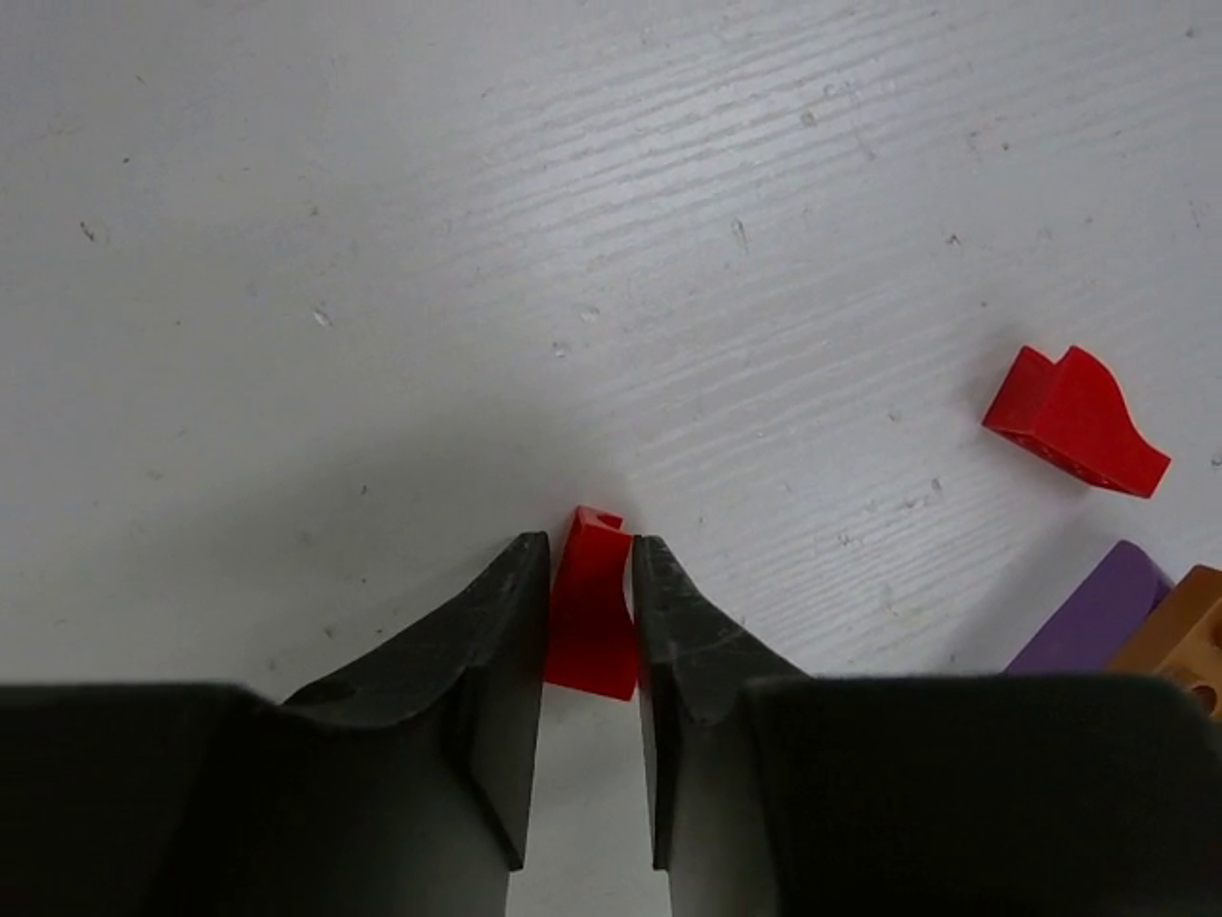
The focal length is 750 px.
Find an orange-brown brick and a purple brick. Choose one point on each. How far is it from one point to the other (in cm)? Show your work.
Orange-brown brick: at (1177, 644), depth ≈ 14.2 cm
Purple brick: at (1121, 591), depth ≈ 16.0 cm
Gap in the image plane ≈ 0.7 cm
Depth gap = 16.0 − 14.2 = 1.8 cm
Straight-line distance = √(gap in the image plane² + depth gap²) = √(0.7² + 1.8²) = 1.9 cm
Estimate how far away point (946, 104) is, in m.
0.15
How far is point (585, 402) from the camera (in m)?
0.15
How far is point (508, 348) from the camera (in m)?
0.14
